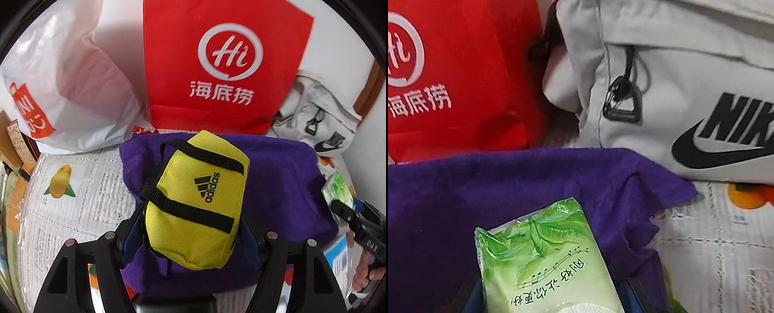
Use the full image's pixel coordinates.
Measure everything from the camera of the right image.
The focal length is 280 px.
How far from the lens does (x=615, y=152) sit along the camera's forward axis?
23.9 cm

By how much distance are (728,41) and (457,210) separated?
0.281 metres

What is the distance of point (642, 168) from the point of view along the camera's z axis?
22.1cm

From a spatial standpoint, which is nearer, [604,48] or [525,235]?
[525,235]

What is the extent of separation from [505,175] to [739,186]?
0.229m

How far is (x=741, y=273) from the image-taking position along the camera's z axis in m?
0.182

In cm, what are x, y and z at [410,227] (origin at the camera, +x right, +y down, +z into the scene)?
(-17.1, 6.6, 23.9)

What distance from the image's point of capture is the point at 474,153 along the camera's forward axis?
10.23 inches

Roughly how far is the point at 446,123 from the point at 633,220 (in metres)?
0.212

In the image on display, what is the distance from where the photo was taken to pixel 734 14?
17.8cm

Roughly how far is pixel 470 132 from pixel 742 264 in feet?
0.925

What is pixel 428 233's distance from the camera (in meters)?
0.231

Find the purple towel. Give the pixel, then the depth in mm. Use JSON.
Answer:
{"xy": [437, 229], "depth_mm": 234}

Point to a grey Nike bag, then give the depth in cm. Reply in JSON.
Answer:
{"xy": [707, 83], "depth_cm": 19.7}

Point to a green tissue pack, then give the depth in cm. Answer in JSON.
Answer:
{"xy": [551, 292], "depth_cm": 9.3}

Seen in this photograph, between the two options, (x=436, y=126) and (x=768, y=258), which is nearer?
(x=768, y=258)

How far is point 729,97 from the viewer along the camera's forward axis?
196 mm

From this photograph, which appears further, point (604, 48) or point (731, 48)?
point (604, 48)

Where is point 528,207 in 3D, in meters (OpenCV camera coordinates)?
(-0.046, 0.044, 0.244)

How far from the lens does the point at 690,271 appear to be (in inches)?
7.46
